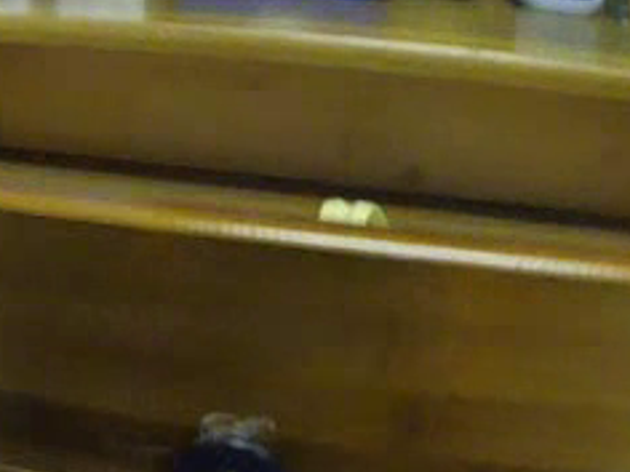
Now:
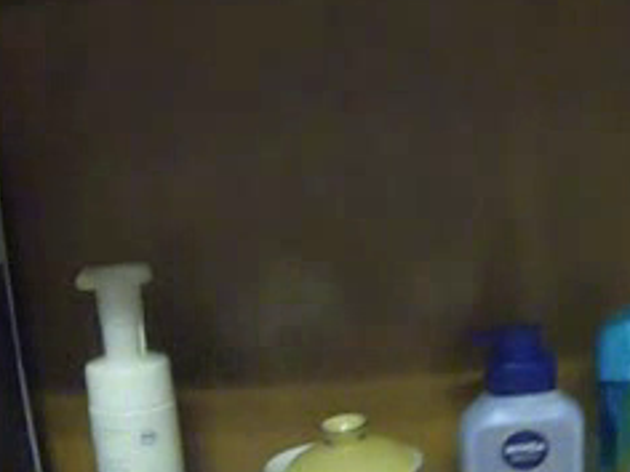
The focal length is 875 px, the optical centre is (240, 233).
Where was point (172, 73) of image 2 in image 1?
out of view
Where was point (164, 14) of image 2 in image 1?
out of view
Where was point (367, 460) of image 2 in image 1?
out of view
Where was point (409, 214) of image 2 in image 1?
out of view
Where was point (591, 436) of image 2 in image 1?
out of view
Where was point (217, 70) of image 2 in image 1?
out of view
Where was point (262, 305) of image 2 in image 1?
out of view
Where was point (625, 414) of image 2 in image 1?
out of view
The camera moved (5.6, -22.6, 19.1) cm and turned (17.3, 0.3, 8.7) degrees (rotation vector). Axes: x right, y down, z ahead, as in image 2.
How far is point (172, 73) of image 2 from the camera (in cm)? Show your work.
In image 1: out of view, so can't triangulate
Depth by eye ~ 50.2 cm
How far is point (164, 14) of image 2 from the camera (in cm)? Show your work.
In image 1: out of view, so can't triangulate
Depth by eye ~ 49.9 cm
